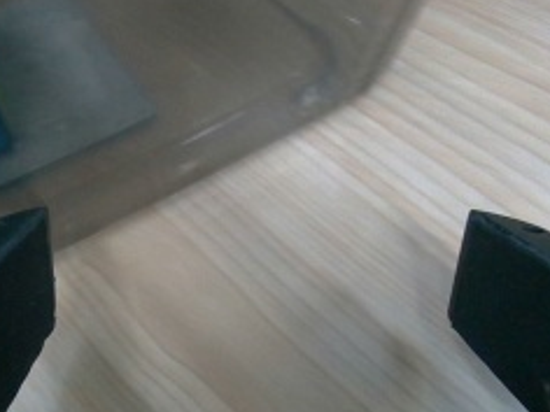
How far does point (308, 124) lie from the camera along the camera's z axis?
0.148 meters

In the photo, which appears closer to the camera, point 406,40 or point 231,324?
point 231,324

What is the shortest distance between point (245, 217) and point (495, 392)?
0.219 feet

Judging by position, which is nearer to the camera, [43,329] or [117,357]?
[43,329]

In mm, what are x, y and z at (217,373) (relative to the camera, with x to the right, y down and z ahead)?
(-12, 36, 108)

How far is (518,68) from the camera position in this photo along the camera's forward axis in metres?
0.169

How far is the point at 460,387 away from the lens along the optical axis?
113 mm

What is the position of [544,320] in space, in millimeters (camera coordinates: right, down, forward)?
(38, 16, 78)

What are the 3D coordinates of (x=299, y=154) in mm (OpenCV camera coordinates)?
(6, -14, 142)

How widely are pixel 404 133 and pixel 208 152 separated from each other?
0.056 metres

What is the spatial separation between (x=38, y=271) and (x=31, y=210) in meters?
0.011

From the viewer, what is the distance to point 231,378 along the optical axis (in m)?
0.108

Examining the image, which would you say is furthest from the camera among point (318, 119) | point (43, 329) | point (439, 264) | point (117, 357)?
point (318, 119)

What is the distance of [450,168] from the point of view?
0.145 meters

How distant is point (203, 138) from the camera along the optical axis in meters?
0.142

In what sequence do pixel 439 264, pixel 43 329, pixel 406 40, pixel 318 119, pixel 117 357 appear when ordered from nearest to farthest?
pixel 43 329 → pixel 117 357 → pixel 439 264 → pixel 318 119 → pixel 406 40

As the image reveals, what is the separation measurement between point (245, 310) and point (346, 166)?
50 millimetres

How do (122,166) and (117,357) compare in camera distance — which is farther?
(122,166)

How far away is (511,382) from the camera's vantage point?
0.085m

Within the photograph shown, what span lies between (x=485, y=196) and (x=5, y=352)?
120 mm

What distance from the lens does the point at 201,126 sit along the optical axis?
14.5 cm

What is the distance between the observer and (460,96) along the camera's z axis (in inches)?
6.29

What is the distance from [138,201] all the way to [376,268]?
6.1cm
